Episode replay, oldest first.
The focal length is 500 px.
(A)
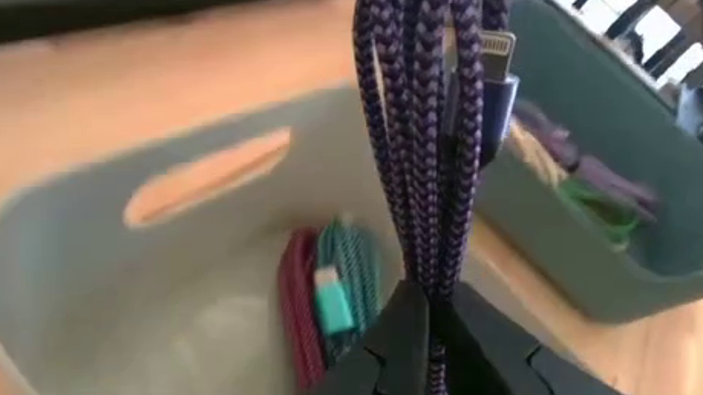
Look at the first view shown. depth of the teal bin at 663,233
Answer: 33.0 centimetres
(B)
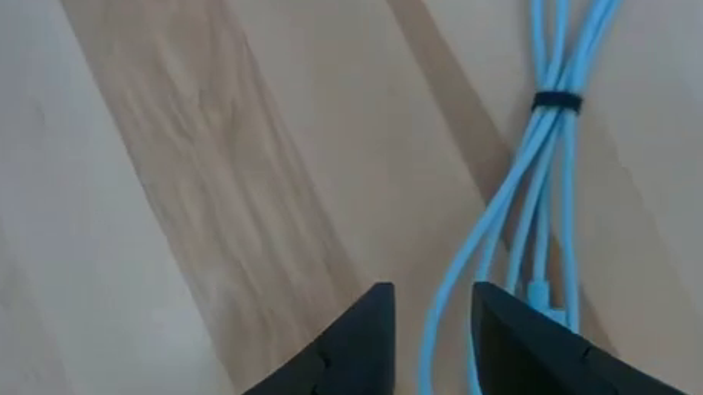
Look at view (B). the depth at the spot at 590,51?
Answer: 14.8 centimetres
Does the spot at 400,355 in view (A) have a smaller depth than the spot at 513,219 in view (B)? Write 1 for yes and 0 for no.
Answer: 1
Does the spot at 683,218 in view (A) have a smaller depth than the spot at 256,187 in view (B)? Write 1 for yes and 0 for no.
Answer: 0
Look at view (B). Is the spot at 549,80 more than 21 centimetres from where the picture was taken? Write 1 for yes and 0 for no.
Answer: 0
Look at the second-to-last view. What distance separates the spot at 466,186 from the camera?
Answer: 9.1 centimetres
